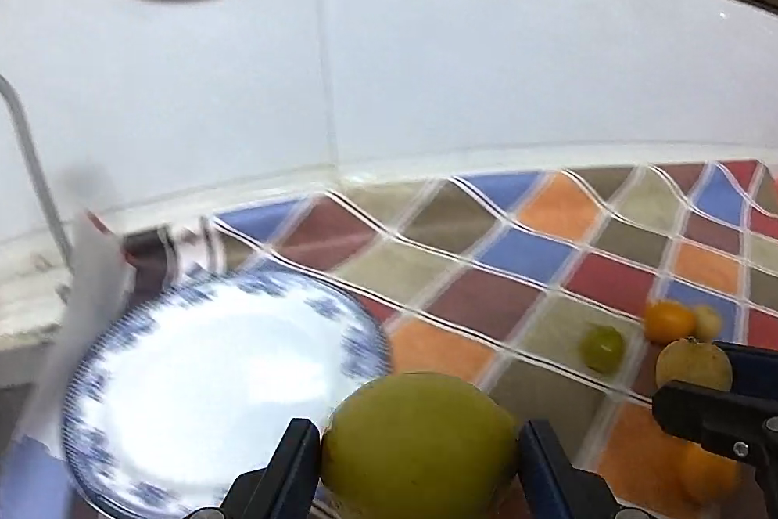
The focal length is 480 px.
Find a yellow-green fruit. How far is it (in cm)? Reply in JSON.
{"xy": [417, 468], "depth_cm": 10.2}
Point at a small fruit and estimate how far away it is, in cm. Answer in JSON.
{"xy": [665, 323], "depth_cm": 29.0}
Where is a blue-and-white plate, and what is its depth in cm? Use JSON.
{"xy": [182, 398], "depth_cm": 27.0}
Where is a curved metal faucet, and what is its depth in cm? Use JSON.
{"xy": [61, 239], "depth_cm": 27.8}
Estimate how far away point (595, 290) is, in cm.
35.1
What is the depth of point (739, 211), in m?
0.46
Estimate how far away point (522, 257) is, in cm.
38.8
